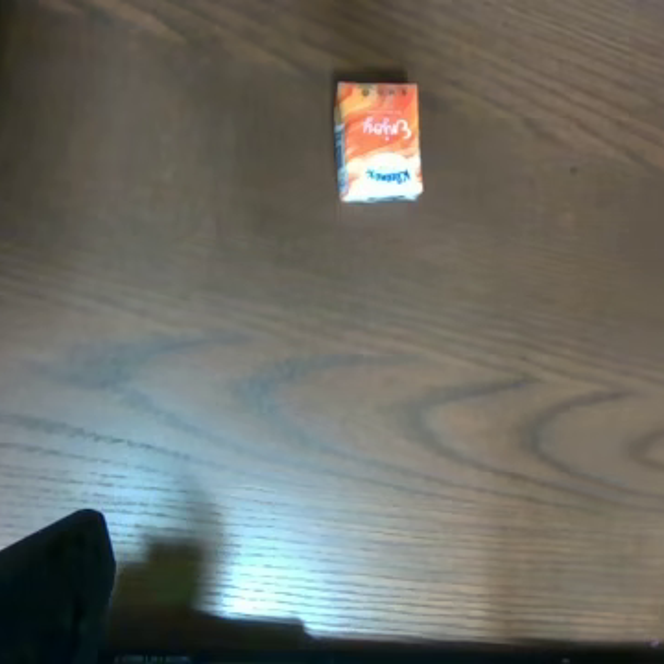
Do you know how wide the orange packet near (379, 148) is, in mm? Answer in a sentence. A grasp on the orange packet near (379, 148) requires a jaw opening of about 53 mm.
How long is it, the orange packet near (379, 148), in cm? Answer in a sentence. Physically, the orange packet near (379, 148) is about 7.6 cm in length.
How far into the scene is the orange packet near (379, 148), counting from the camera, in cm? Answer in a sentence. Looking through the camera, the orange packet near (379, 148) is about 38.9 cm away.
